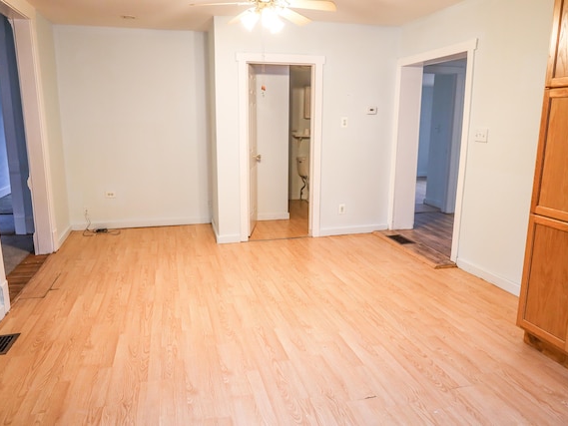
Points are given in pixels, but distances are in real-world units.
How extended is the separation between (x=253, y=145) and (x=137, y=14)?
1.83 meters

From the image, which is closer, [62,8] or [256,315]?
[256,315]

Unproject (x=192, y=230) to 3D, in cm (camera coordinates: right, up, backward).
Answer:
(-116, -23, -532)

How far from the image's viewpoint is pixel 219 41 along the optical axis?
14.4ft

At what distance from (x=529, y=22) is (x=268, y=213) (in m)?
3.72

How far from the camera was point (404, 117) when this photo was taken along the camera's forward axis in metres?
5.02

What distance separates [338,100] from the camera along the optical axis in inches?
191

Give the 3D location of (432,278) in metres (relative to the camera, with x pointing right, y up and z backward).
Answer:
(1.31, -0.58, -3.77)

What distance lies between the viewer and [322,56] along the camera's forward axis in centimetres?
470

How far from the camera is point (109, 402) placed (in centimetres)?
208

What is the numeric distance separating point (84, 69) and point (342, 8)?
10.2 feet

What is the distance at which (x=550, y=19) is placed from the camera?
299 centimetres

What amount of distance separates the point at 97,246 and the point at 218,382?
9.68 ft

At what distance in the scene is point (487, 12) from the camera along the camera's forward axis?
355 centimetres

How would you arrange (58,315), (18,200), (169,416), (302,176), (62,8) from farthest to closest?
(302,176) → (18,200) → (62,8) → (58,315) → (169,416)

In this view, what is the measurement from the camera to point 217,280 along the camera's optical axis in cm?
370

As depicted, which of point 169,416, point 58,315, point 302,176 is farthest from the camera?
point 302,176

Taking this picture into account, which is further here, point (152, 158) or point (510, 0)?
point (152, 158)

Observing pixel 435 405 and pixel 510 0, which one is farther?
pixel 510 0

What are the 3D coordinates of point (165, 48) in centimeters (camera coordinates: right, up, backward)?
(-145, 201, -514)

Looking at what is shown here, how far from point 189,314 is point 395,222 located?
10.2 ft

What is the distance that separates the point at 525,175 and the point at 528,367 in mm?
1504

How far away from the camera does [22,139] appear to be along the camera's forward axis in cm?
463
